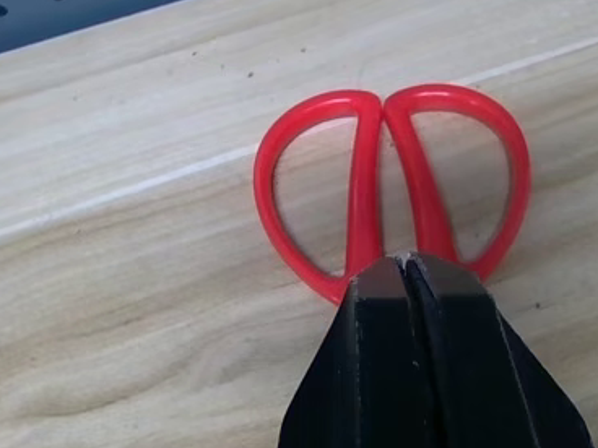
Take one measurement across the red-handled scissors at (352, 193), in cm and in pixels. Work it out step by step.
Real span ≈ 8.7 cm
Opposite edges: (258, 209), (528, 165)
Apparent span = √((528 - 258)² + (209 - 165)²) = 274 px
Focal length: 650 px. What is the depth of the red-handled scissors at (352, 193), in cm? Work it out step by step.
Depth = focal length · real span / apparent span = 650 · 8.7 / 274 = 20.6 cm
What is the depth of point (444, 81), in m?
0.238
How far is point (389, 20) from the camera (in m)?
0.263
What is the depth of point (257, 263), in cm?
19.8
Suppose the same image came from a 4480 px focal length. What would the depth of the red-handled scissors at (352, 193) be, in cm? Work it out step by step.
Depth = focal length · real span / apparent span = 4480 · 8.7 / 274 = 142.2 cm
